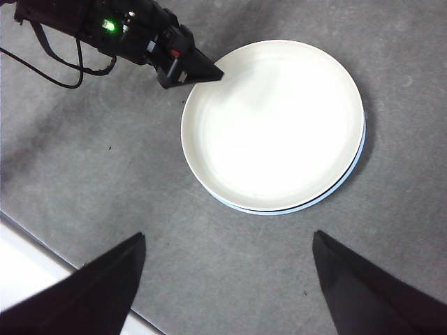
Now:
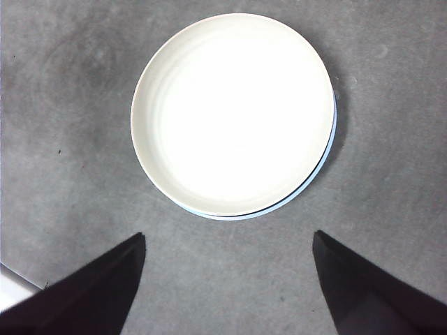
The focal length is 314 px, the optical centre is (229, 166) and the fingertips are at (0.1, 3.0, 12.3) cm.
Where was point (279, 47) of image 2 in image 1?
[316, 70]
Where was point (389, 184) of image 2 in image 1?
[410, 196]
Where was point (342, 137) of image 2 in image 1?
[369, 152]
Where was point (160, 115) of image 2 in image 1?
[205, 122]
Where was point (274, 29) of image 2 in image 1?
[313, 56]
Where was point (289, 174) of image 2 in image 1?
[318, 180]
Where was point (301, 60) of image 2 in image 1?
[336, 82]
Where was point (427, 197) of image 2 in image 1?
[445, 209]
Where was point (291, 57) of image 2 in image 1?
[327, 80]
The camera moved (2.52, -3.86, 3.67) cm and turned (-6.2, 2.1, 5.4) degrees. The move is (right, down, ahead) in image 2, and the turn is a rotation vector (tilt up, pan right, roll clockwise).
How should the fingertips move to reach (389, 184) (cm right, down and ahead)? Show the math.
Same point in image 1: (410, 196)
Lens distortion: small
Without the rotation = (410, 196) rotated by (6.2, -2.1, -5.4) degrees = (395, 145)
Disparity in y = 145 - 184 = -39 px
Pixels from centre = 145 - 166 = -21 px
Depth = (focal length * move down - pixels from centre * move ahead) / disparity = (314 * (-3.86) - (-21) * 3.67) / (-39) = (-1212.04 - (-77.07)) / (-39) = -1134.97 / (-39) = 29.1 cm
Right of the camera = (x - centre x) * depth / focal length = (389 - 229) * 29.1 / 314 = 14.8 cm
Down from the camera = (y - centre y) * depth / focal length = (184 - 166) * 29.1 / 314 = 1.7 cm
From the fingertips = (right, down, depth) - fingertips = (14.8, 1.7, 29.1) - (0.1, 3.0, 12.3) = (14.7, -1.3, 16.8) cm
Between the fingers? no
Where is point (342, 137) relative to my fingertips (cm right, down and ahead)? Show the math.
Same point in image 1: (369, 152)
Lens distortion: small
Without the rotation = (369, 152) rotated by (6.2, -2.1, -5.4) degrees = (354, 106)
Disparity in y = 106 - 137 = -31 px
Pixels from centre = 106 - 166 = -60 px
Depth = (focal length * move down - pixels from centre * move ahead) / disparity = (314 * (-3.86) - (-60) * 3.67) / (-31) = (-1212.04 - (-220.2)) / (-31) = -991.84 / (-31) = 32.0 cm
Right of the camera = (x - centre x) * depth / focal length = (342 - 229) * 32.0 / 314 = 11.5 cm
Down from the camera = (y - centre y) * depth / focal length = (137 - 166) * 32.0 / 314 = -3.0 cm
From the fingertips = (right, down, depth) - fingertips = (11.5, -3.0, 32.0) - (0.1, 3.0, 12.3) = (11.4, -6.0, 19.7) cm
Between the fingers? no
